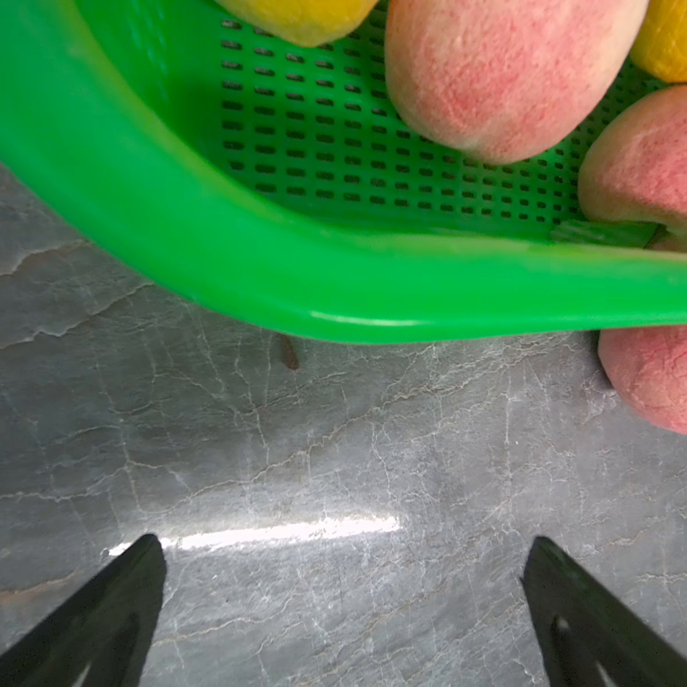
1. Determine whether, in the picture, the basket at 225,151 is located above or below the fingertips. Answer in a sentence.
The basket at 225,151 appears above the fingertips in the picture.
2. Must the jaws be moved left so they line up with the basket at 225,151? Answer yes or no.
yes
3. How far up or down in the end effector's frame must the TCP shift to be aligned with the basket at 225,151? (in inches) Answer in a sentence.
Move 3.2 inches up.
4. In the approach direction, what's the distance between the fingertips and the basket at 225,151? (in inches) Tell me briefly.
About 3.5 inches, forward only.
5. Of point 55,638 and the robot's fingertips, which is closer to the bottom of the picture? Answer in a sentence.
Point 55,638 is nearer the bottom of the picture than the robot's fingertips.
